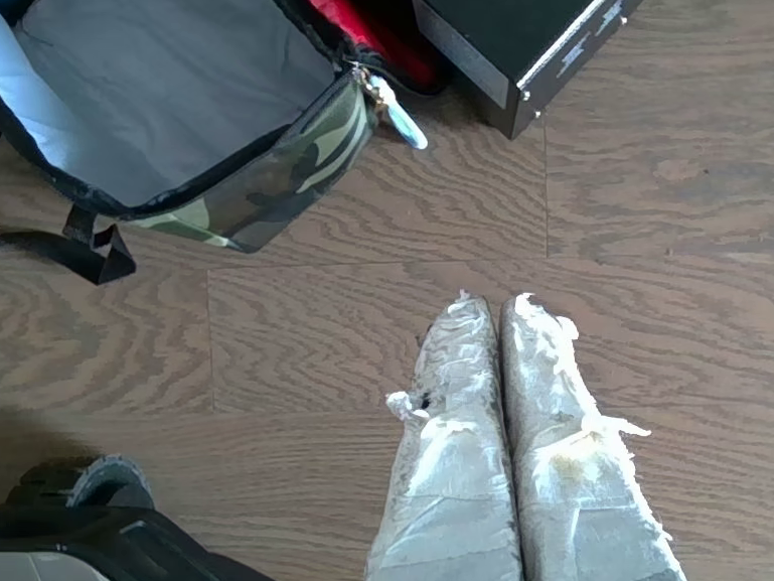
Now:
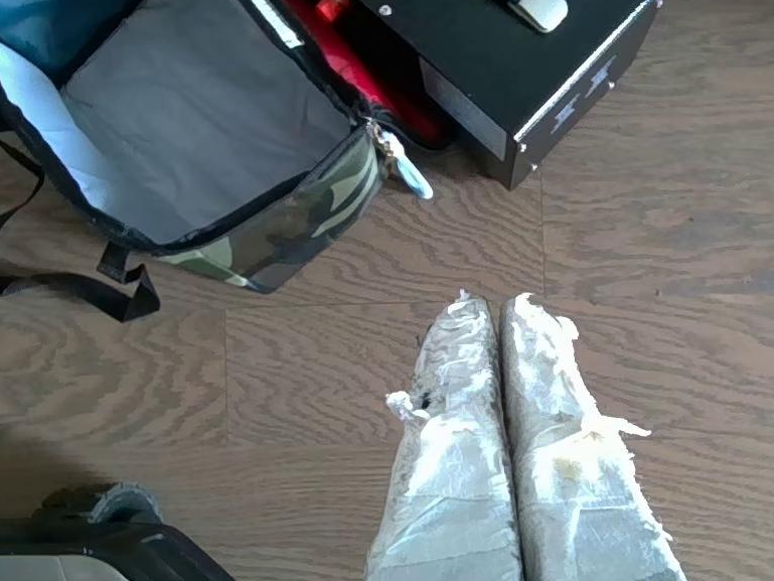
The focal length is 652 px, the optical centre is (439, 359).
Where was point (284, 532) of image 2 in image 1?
[276, 501]
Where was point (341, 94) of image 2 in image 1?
[324, 35]
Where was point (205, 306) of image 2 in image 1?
[185, 266]
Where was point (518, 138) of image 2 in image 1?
[521, 85]
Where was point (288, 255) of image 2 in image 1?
[271, 213]
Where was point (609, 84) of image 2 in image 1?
[622, 19]
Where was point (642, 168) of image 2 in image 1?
[655, 115]
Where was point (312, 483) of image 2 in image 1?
[304, 452]
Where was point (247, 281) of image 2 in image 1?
[228, 241]
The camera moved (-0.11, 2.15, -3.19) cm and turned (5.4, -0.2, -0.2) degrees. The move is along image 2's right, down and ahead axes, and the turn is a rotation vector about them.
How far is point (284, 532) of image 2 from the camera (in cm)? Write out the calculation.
Match in image 1: (276, 501)
Lens distortion: small
Without the rotation = (276, 501) rotated by (-5.4, 0.2, 0.2) degrees = (274, 566)
Parallax in y = 566 - 532 = 34 px
Pixels from centre = 566 - 359 = 207 px
Depth = (focal length * move down - pixels from centre * move ahead) / parallax = (652 * 2.15 - 207 * (-3.19)) / 34 = (1401.8 - (-660.33)) / 34 = 2062.13 / 34 = 60.7 cm
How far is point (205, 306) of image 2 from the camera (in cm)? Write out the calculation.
Match in image 1: (185, 266)
Lens distortion: small
Without the rotation = (185, 266) rotated by (-5.4, 0.2, 0.2) degrees = (190, 327)
Parallax in y = 327 - 306 = 21 px
Pixels from centre = 327 - 359 = -32 px
Depth = (focal length * move down - pixels from centre * move ahead) / parallax = (652 * 2.15 - (-32) * (-3.19)) / 21 = (1401.8 - 102.08) / 21 = 1299.72 / 21 = 61.9 cm
